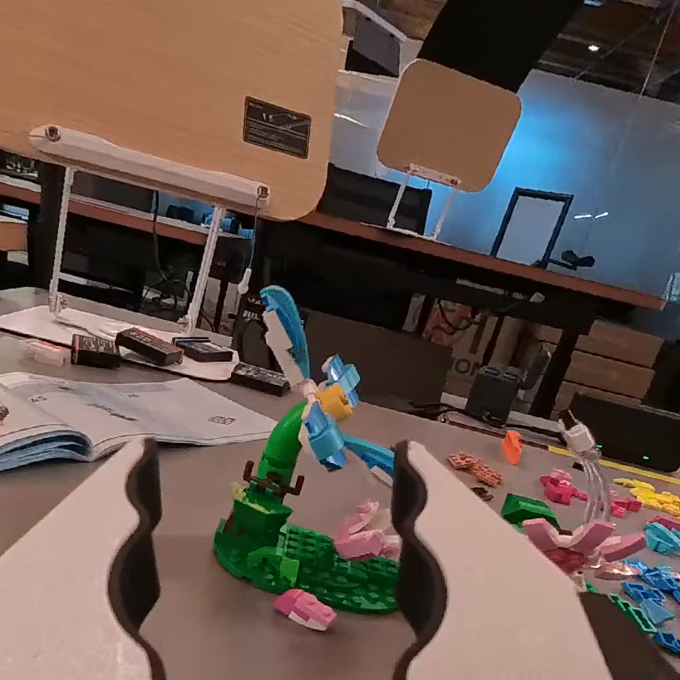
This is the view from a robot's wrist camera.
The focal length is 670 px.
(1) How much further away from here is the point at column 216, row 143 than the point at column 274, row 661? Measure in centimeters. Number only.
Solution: 46.2
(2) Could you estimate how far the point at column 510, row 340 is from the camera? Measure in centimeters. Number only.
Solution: 445.5
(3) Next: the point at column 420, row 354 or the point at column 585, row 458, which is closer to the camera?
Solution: point at column 585, row 458
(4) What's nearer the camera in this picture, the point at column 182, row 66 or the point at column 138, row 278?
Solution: point at column 182, row 66
